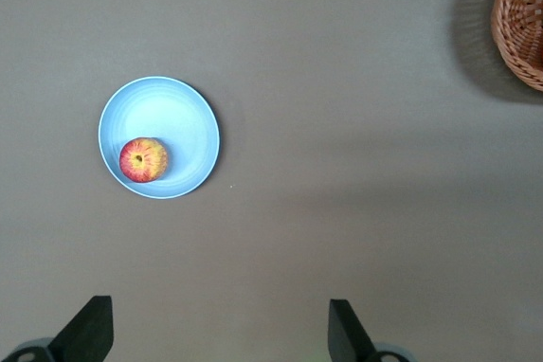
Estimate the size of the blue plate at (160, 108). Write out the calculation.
Real size ≈ 19.8 cm
Opposite edges: (159, 77), (159, 198)
Size in the image = 198 - 77 = 121 px
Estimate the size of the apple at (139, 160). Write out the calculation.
Real size ≈ 7.4 cm
Opposite edges: (119, 160), (168, 160)
Size in the image = 168 - 119 = 49 px
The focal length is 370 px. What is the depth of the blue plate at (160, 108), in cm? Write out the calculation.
Distance = focal length × real size / size in the image = 370 × 19.8 / 121 = 60.5 cm
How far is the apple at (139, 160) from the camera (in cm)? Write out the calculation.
Distance = focal length × real size / size in the image = 370 × 7.4 / 49 = 55.9 cm
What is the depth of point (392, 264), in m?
0.649
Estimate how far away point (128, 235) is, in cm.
65.7
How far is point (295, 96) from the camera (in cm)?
59.4
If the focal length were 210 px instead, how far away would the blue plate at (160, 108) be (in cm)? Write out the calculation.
Distance = focal length × real size / size in the image = 210 × 19.8 / 121 = 34.4 cm
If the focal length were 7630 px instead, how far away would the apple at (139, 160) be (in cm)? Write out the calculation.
Distance = focal length × real size / size in the image = 7630 × 7.4 / 49 = 1152.3 cm
